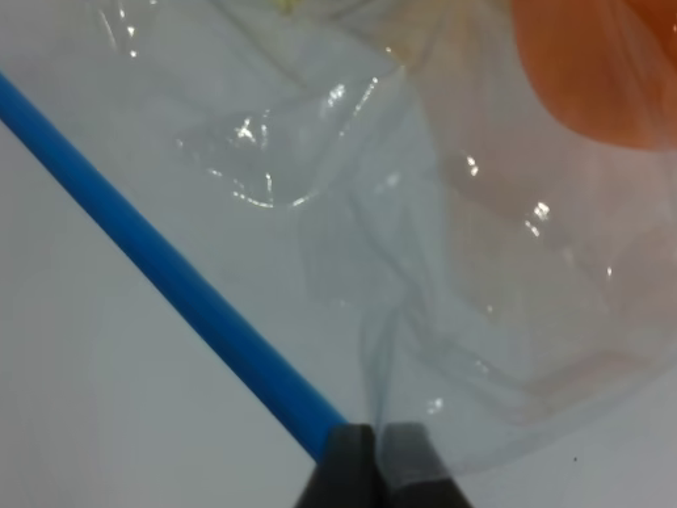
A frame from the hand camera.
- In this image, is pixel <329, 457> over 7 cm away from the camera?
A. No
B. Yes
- B.
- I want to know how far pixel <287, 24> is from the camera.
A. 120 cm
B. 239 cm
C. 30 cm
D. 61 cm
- C.
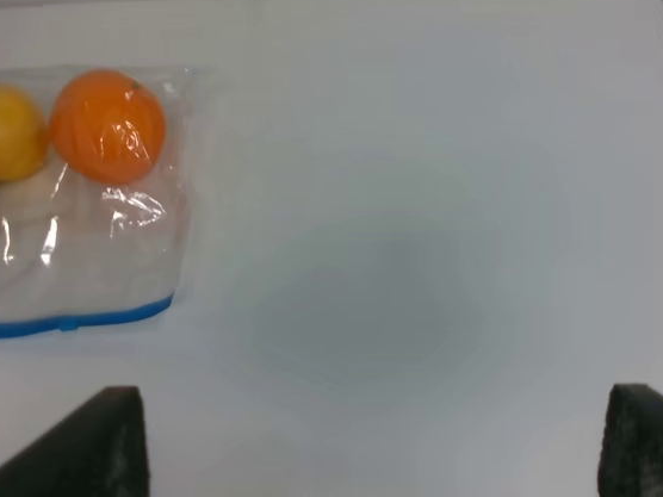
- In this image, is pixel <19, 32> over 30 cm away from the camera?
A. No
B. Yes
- B.
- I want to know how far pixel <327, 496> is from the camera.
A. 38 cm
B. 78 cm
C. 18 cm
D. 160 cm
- A.
